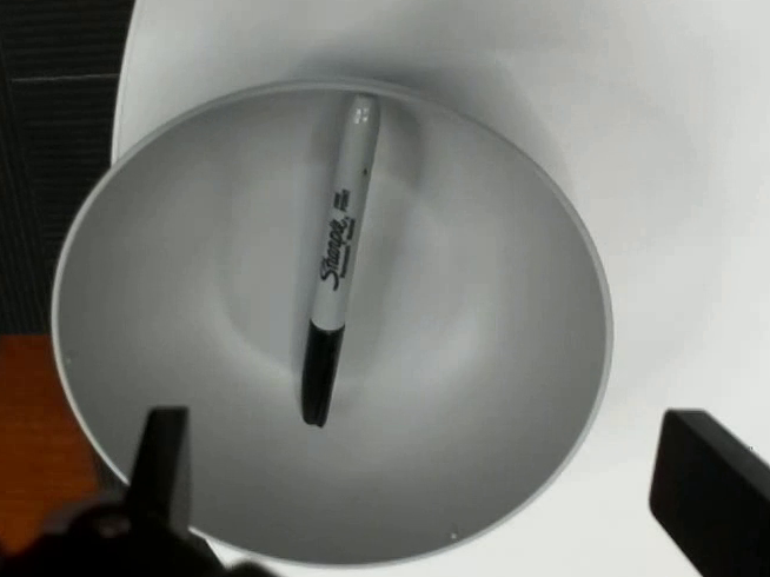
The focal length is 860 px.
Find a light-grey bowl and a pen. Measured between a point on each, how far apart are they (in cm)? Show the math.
Light-grey bowl: pixel (475, 388), depth ≈ 32.9 cm
Pen: pixel (340, 252), depth ≈ 29.7 cm
Offset across the image ≈ 7.3 cm
Depth offset = 32.9 - 29.7 = 3.2 cm
Distance = √(offset across the image² + depth offset²) = √(7.3² + 3.2²) = 8.0 cm
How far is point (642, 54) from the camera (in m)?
0.275
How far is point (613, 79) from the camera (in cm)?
28.0
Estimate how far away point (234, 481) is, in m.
0.332
